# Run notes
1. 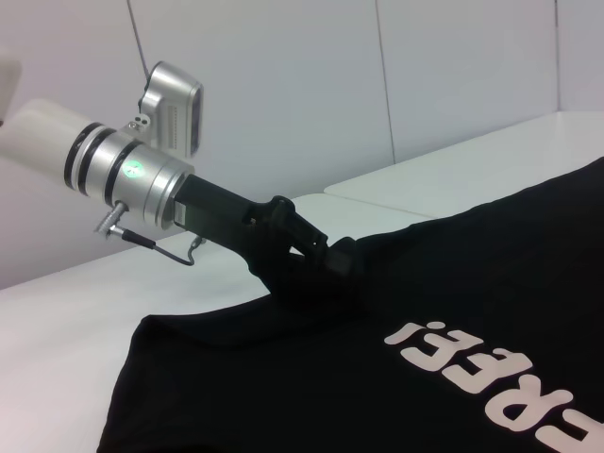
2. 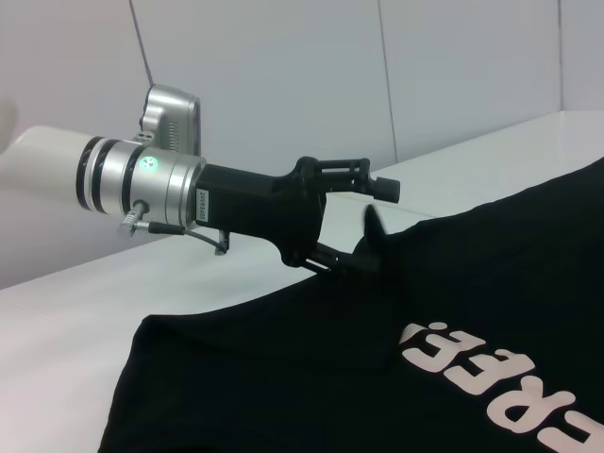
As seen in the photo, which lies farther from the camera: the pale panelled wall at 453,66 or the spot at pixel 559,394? Depth comparison of the pale panelled wall at 453,66 and the spot at pixel 559,394: the farther is the pale panelled wall at 453,66.
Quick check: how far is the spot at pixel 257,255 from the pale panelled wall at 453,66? The direct distance between the spot at pixel 257,255 and the pale panelled wall at 453,66 works out to 0.578 m.
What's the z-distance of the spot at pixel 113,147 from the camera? Relative to the camera, the spot at pixel 113,147 sits at a depth of 0.442 m.
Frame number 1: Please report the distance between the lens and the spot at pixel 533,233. The camera is separated from the spot at pixel 533,233 by 0.576 m.
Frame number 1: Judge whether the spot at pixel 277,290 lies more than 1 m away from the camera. No.
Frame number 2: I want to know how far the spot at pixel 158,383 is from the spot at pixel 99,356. Straight-line distance, the spot at pixel 158,383 to the spot at pixel 99,356: 0.100 m.
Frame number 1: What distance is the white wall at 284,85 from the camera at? The image puts the white wall at 284,85 at a depth of 0.900 m.
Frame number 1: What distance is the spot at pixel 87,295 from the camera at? The spot at pixel 87,295 is at a depth of 0.641 m.
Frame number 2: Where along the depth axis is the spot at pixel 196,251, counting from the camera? The distance from the camera to the spot at pixel 196,251 is 0.724 m.
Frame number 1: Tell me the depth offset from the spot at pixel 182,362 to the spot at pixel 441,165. Measured from the camera, the spot at pixel 441,165 sits behind the spot at pixel 182,362 by 0.490 m.
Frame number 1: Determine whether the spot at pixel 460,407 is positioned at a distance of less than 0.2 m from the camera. No.
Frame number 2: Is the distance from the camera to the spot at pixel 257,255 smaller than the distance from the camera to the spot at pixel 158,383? No.
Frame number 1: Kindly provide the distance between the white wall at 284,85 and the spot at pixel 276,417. The real-world distance between the white wall at 284,85 and the spot at pixel 276,417 is approximately 0.641 m.
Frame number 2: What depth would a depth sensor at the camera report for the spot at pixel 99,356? The camera depth at the spot at pixel 99,356 is 0.493 m.
